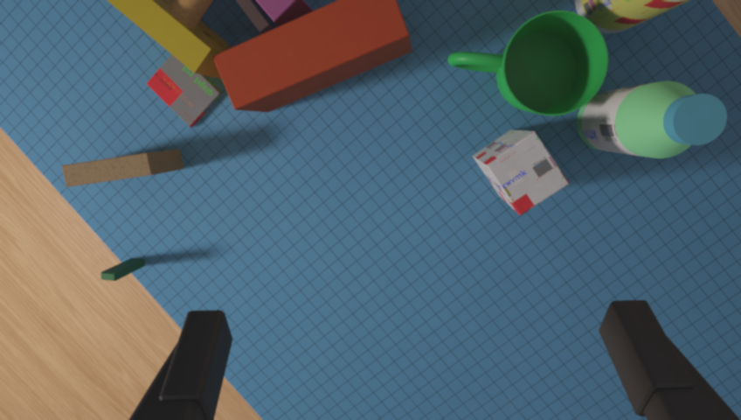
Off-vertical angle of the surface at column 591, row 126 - 0°
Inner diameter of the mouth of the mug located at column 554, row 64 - 7.5 cm
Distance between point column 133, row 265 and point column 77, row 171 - 10.5 cm
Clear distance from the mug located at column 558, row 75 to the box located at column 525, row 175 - 1.5 cm
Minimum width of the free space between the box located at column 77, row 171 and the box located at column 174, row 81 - 2.5 cm
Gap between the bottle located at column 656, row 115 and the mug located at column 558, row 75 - 1.2 cm
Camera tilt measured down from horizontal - 79°
